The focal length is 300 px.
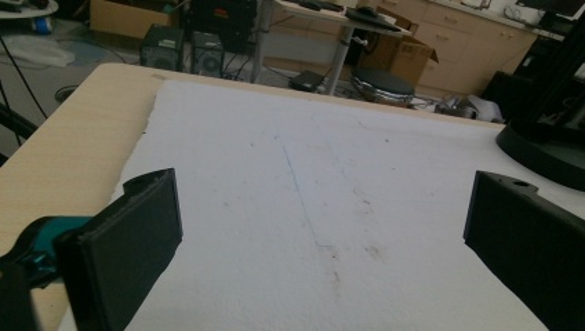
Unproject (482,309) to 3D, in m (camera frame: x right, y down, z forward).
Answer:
(0.127, 0.097, 0.197)

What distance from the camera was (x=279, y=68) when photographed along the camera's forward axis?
8.211 feet

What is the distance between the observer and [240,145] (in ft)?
0.974

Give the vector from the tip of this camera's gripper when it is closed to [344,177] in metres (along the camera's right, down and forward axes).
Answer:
(0.041, 0.006, 0.181)

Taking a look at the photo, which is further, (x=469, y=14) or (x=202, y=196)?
(x=469, y=14)

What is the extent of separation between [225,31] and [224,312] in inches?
110.35

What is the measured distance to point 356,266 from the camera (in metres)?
0.202

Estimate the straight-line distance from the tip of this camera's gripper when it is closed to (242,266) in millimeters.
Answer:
97

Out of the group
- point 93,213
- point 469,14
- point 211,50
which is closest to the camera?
point 93,213

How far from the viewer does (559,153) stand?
1.652ft

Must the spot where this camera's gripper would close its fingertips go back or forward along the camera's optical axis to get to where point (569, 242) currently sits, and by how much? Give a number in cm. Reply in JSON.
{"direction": "back", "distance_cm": 4.7}

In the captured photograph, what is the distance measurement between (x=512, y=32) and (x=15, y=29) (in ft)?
13.370

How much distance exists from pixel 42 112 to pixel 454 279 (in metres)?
1.782

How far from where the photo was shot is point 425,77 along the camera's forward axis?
2.838 meters

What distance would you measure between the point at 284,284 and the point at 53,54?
253.9 centimetres

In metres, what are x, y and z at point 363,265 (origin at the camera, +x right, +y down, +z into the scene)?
(0.050, 0.069, 0.205)

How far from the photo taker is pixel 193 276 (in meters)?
0.168

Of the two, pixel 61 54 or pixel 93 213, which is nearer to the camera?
pixel 93 213

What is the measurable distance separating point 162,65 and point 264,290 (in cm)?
155.1

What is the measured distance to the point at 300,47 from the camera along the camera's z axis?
2.434 m

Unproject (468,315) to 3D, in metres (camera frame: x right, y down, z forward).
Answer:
(0.114, 0.097, 0.190)

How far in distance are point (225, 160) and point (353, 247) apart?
0.133m

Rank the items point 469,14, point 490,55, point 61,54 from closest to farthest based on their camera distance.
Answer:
point 61,54 → point 469,14 → point 490,55

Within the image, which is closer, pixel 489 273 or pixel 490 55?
pixel 489 273

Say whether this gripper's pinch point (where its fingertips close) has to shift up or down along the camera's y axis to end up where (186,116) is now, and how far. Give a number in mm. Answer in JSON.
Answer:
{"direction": "up", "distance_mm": 58}

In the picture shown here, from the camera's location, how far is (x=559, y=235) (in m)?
0.067

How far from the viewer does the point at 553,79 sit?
1303 millimetres
